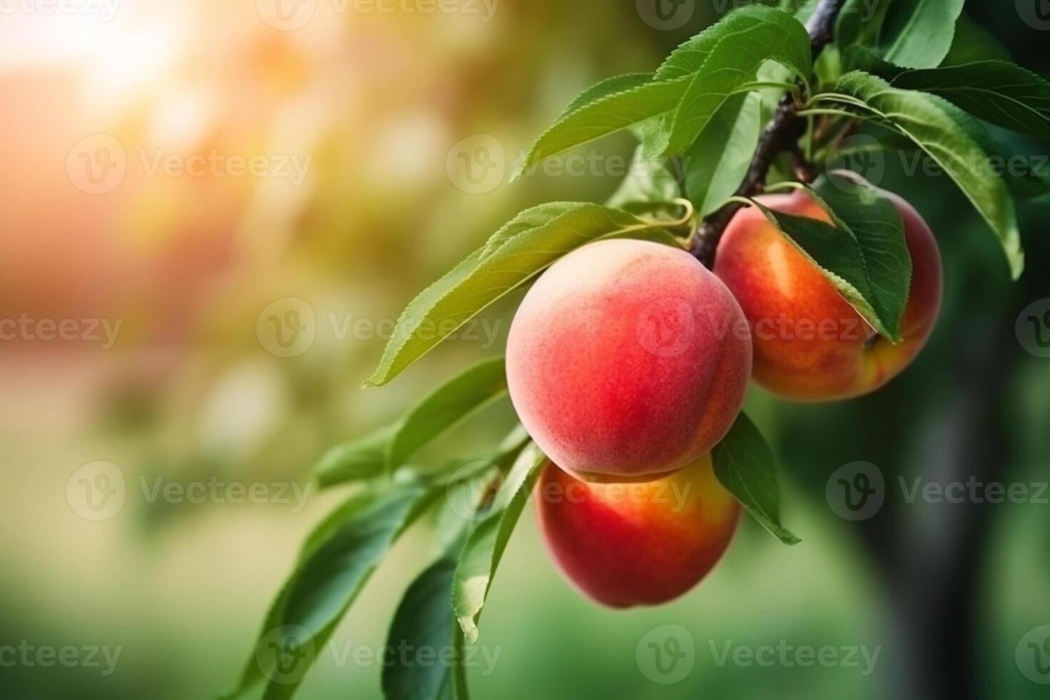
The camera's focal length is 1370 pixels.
> What's the camera depth reading for the green leaf @ (499, 274)?
1: 0.410 meters
2: 0.212 meters
1
> Tell me which of the point at (672, 508) and the peach @ (628, 359) is more distant from the lens.
1: the peach @ (628, 359)
2: the point at (672, 508)
2
> In this picture, how far from the camera is the point at (354, 543)?
1: 0.956 meters
2: 0.537 meters
2
> From where this photo was taken, how far away is the point at (814, 131)?
1: 0.127 meters
2: 0.486 meters
3: 0.249 meters
2
> Please tell me the depth of the point at (629, 566) as seen from the camera.
1: 0.730 meters
2: 0.479 meters
2
> what is distance between the peach @ (628, 359) and the green leaf @ (499, 274)
1: 0.047 meters
2: 0.226 meters
3: 0.079 meters
4: 0.134 meters
1
> Give an estimate of the distance between the point at (354, 543) and the point at (629, 566).
1: 0.056 meters
2: 0.118 meters
3: 0.249 meters
4: 0.027 meters
2
